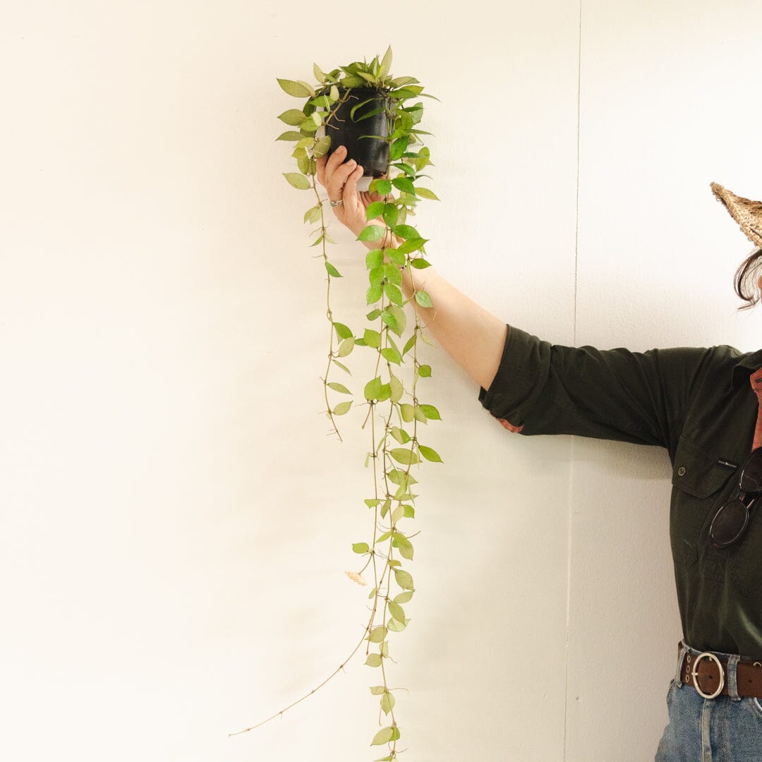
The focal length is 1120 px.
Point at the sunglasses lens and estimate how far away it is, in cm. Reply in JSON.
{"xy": [729, 523], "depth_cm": 152.9}
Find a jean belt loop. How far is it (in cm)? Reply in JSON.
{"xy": [679, 664], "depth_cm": 157.4}
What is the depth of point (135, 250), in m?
1.65
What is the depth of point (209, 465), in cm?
165.8
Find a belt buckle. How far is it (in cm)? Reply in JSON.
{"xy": [696, 675], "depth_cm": 153.7}
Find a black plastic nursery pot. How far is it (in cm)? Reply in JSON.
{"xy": [360, 128], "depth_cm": 155.0}
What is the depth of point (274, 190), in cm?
166.3
